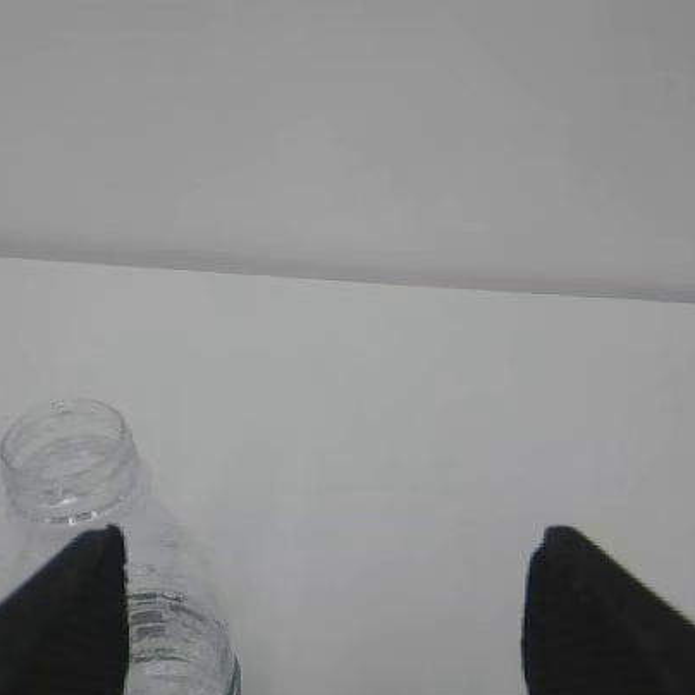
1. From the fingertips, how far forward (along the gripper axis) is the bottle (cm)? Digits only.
7.1
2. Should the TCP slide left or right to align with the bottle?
left
